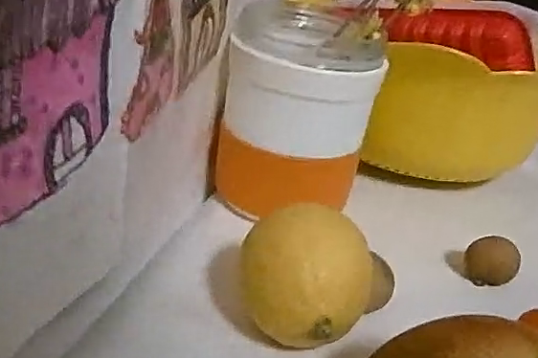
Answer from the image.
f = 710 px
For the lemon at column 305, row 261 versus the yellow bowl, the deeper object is the yellow bowl.
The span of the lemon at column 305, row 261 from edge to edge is 0.051 metres.
